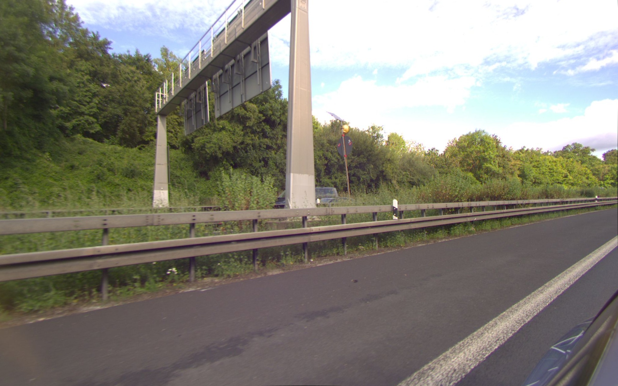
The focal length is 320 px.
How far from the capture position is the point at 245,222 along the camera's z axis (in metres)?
7.43

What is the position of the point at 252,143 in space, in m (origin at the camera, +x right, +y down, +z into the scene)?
(-4.73, -3.94, 28.85)

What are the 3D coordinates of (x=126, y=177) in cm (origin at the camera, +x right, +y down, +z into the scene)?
(-1329, -86, 2389)

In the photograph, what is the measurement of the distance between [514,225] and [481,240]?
6.92 m

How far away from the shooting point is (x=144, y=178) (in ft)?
82.0

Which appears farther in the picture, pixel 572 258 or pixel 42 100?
pixel 42 100

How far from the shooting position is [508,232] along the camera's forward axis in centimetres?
1137

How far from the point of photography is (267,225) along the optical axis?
8.20m

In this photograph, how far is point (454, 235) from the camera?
11.4 m

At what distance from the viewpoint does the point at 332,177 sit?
115 ft

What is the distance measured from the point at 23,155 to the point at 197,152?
11.4 m

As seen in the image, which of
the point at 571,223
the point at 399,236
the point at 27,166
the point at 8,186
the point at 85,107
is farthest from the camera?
the point at 85,107

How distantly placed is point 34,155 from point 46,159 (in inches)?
40.5

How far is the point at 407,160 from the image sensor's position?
54499 millimetres

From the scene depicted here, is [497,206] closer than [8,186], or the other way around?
[497,206]

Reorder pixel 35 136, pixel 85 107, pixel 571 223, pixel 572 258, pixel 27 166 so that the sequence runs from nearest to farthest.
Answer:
pixel 572 258 < pixel 571 223 < pixel 27 166 < pixel 35 136 < pixel 85 107

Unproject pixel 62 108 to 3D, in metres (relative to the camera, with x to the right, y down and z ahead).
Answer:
(-22.77, -7.30, 30.01)

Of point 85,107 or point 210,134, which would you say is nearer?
point 210,134

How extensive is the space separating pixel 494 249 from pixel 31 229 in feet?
31.1

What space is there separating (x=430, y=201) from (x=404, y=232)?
4013 millimetres

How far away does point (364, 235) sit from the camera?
923 centimetres

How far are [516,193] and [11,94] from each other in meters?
28.1

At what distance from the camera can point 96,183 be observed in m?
22.3
